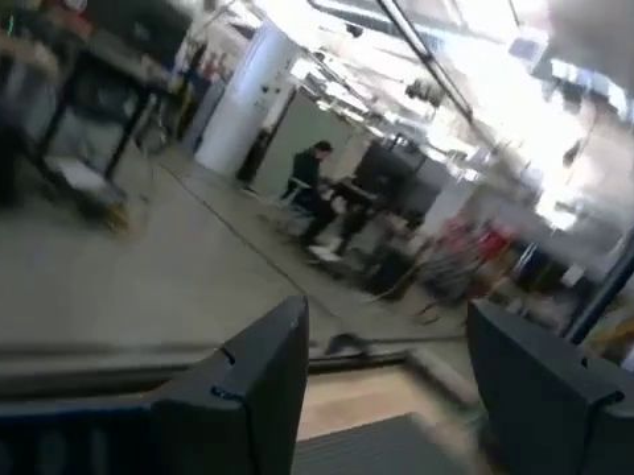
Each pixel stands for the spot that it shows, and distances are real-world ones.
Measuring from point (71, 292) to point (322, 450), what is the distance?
1941 mm

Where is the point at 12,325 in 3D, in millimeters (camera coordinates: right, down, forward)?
(-1138, 331, 1699)

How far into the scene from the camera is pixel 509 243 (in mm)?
3861

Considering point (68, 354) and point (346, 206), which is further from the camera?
point (346, 206)

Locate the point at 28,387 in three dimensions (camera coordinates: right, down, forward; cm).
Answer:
(-22.4, 11.7, 35.1)

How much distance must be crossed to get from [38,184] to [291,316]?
3.421m

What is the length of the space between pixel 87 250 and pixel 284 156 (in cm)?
274.1

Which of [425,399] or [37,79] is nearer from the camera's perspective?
[425,399]

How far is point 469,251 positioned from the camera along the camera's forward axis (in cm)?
399.8

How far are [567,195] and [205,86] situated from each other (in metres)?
3.838

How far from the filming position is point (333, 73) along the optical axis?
182.61 inches

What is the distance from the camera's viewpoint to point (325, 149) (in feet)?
15.334

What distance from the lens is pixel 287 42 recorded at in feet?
15.463

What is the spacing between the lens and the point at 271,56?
4.724m

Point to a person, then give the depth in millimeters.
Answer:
[312,172], 4581 millimeters

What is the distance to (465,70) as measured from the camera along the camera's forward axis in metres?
3.979

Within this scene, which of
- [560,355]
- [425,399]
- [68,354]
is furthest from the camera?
[68,354]

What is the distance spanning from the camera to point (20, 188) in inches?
109.86
